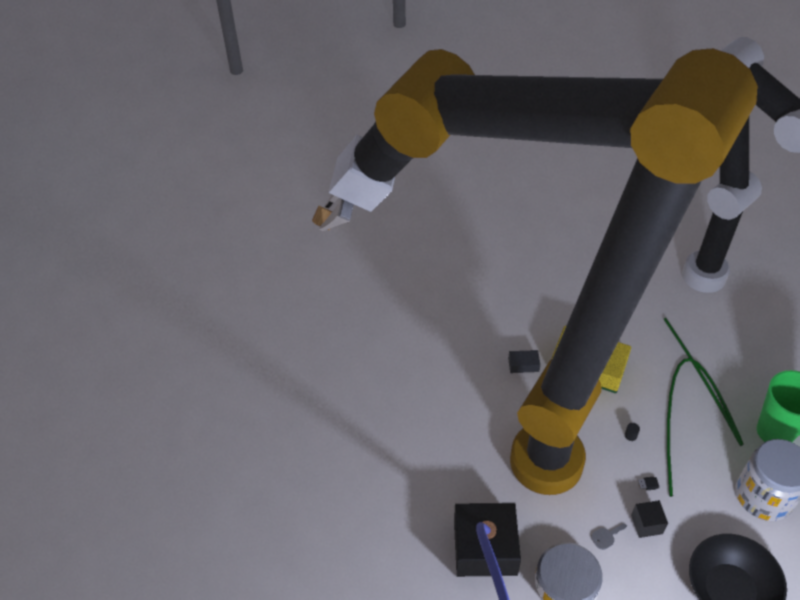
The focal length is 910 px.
Which of the block at (524, 361) and the can at (568, 573) is at the front, depth-wise? -> the can
How much distance separates the camera from the plug at (648, 483)? Measure in cm. -> 129cm
Need depth of the spot at (405, 57) from the camera. Measure in cm. -> 195cm
Estimate how far from the lens the spot at (790, 451) is. Measure in cm. -> 122cm
Depth of the spot at (643, 532) from the viewer? Measure in cm. -> 124cm
Assess if the spot at (791, 462) is at a larger distance from the camera than the spot at (772, 369). Return a boolean. -> false
the depth at the spot at (246, 413)? Measure in cm. -> 139cm
From where this photo was taken, how far away is the spot at (755, 559)? Measure in cm. -> 121cm
